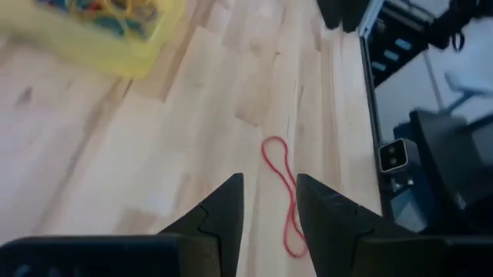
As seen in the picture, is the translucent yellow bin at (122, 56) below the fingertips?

No

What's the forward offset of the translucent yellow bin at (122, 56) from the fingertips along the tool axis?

About 17.9 cm

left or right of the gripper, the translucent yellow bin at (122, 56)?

Left

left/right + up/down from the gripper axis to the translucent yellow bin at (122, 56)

Left by 14.4 cm; up by 5.0 cm

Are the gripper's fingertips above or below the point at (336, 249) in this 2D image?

Above

